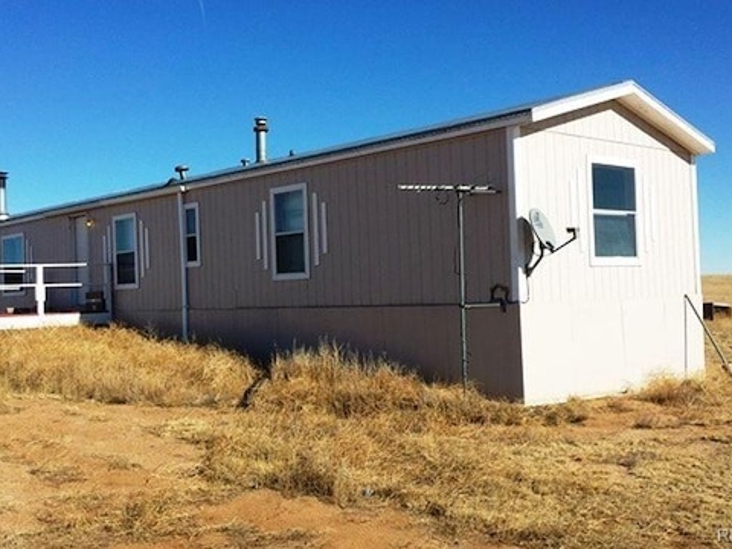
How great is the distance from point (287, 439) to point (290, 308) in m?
6.02

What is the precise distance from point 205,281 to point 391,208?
16.1 feet

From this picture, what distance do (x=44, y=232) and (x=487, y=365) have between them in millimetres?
13254

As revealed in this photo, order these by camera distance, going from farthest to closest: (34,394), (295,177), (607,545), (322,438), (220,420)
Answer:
1. (295,177)
2. (34,394)
3. (220,420)
4. (322,438)
5. (607,545)

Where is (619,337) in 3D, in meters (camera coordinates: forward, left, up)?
(12.17, -3.44, -0.86)

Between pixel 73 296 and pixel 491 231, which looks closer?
pixel 491 231

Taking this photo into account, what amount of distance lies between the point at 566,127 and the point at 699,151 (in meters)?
3.37

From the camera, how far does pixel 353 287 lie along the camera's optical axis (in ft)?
42.4

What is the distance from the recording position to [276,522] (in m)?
5.73

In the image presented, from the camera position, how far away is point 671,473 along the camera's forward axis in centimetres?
705

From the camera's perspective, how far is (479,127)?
1107 cm

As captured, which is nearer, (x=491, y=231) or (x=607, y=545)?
(x=607, y=545)

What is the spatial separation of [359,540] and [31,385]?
322 inches

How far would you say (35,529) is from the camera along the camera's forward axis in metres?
5.52

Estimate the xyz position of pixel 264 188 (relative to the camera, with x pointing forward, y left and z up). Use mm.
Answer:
(14401, 1660, 1410)

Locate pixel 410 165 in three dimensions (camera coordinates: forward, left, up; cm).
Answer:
(1209, -61, 149)

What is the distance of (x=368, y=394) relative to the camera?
10246 mm

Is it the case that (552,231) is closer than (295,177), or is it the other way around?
(552,231)

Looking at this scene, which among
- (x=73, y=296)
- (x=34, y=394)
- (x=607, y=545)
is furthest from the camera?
(x=73, y=296)

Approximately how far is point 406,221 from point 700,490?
20.9ft

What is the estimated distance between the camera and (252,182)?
14.7m

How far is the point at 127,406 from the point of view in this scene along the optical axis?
10939 millimetres

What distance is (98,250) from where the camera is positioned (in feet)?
61.9
